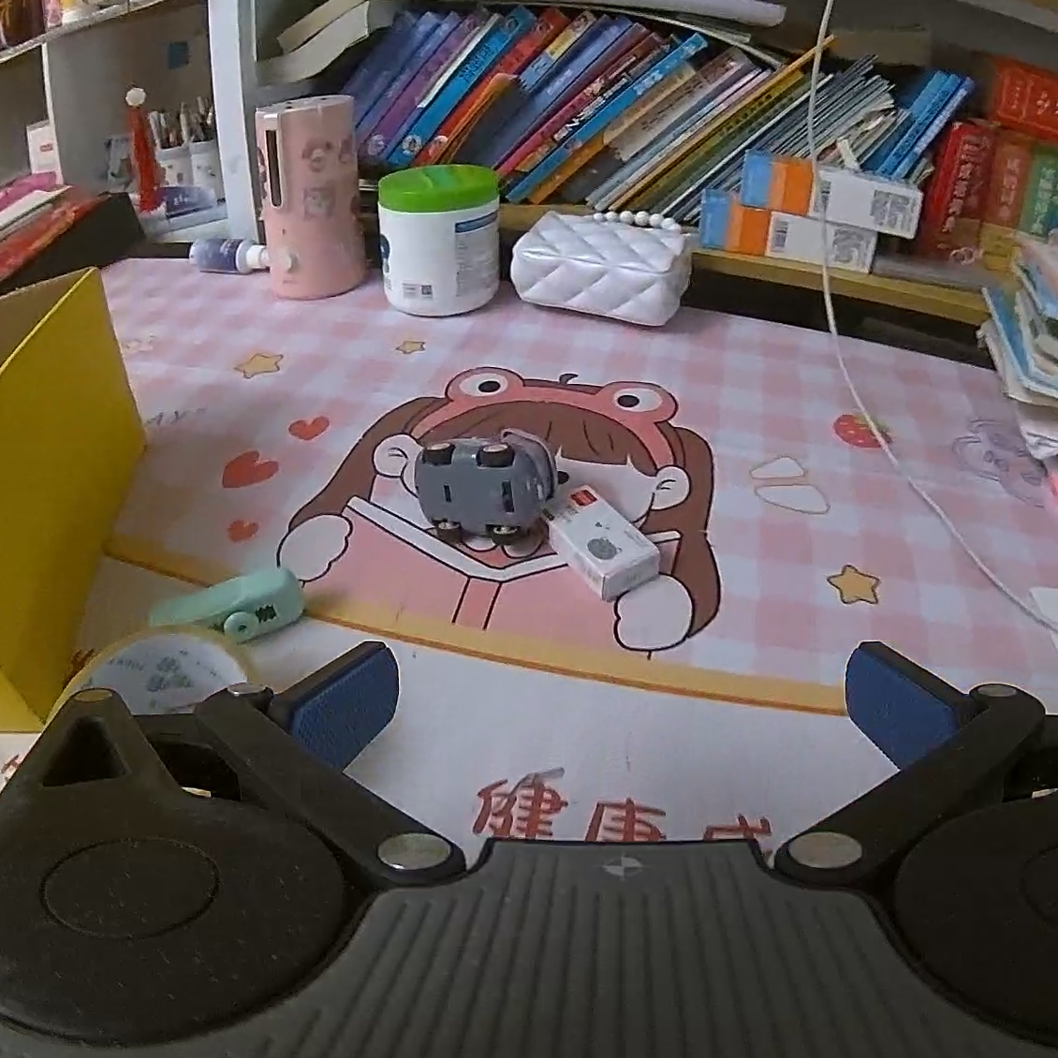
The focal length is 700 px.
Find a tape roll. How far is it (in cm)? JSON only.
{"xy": [156, 668], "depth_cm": 21.4}
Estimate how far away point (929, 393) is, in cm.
46.6
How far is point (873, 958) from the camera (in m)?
0.042
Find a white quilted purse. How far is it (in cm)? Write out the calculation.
Position in the image: (578, 263)
Opposite edges: (512, 256), (688, 280)
Span in the image = √((688 − 512)² + (280 − 256)²) = 178 px
Physical span ≈ 12.9 cm
Distance from the camera = focal length × physical span / span in the image = 700 × 12.9 / 178 = 50.7 cm
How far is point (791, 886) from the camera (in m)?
0.052
